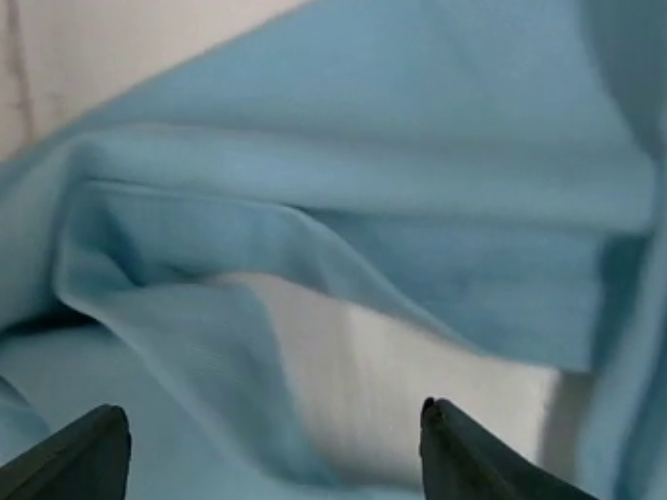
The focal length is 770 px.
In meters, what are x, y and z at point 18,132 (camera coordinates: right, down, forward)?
(-0.132, -0.049, 0.319)

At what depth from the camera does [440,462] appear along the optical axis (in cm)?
12.5

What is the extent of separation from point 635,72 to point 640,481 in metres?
0.161

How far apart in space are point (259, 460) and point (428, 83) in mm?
165

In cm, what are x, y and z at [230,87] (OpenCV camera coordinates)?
(-4.3, -6.6, 31.9)

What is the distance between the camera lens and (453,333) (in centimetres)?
30.5

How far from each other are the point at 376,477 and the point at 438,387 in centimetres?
4.4

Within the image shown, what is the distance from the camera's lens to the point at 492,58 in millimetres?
318

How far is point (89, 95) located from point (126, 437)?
0.213m

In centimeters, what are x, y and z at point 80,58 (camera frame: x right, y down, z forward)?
(-10.6, -8.0, 32.2)

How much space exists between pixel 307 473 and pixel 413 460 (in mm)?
43

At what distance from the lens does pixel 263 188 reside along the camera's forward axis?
0.313 meters

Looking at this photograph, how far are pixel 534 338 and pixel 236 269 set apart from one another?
0.123 metres

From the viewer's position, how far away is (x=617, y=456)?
296 millimetres

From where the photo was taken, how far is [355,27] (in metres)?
0.321

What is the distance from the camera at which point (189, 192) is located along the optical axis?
310 mm

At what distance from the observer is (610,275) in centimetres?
30.4

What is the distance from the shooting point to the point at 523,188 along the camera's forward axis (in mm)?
310
